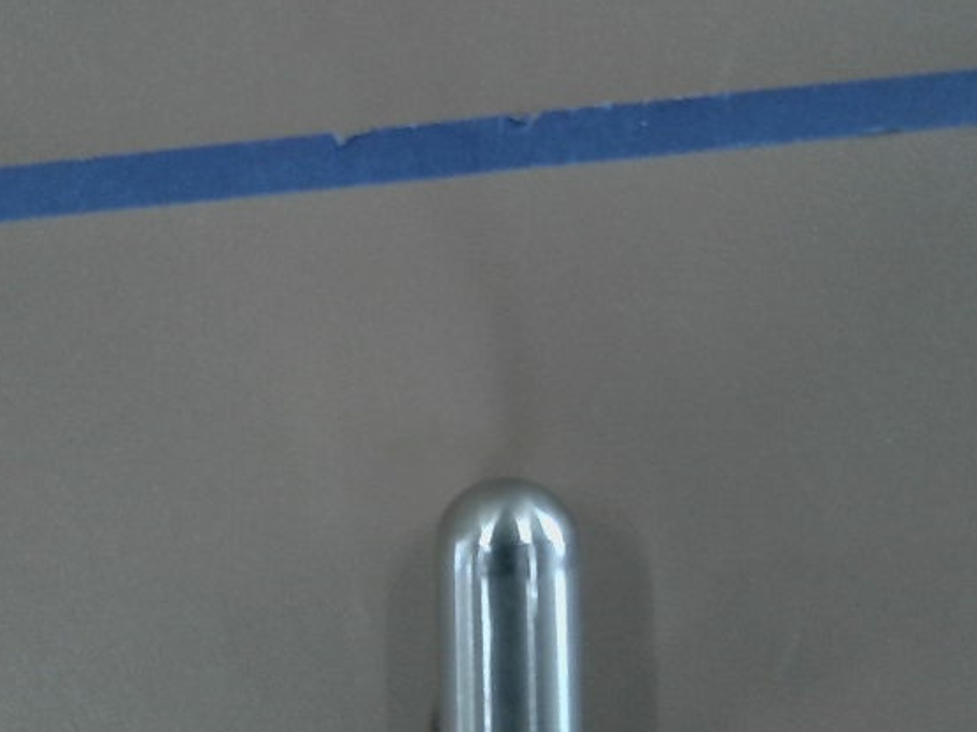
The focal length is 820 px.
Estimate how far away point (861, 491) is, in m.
0.154
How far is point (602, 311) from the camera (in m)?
0.151
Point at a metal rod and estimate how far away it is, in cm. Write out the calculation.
Pixel: (507, 544)
Edges: (441, 633), (579, 633)
Span in the image = 579 - 441 = 138 px
Real span ≈ 2.5 cm
Distance from the camera = focal length × real span / span in the image = 820 × 2.5 / 138 = 14.9 cm
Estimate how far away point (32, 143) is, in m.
0.149
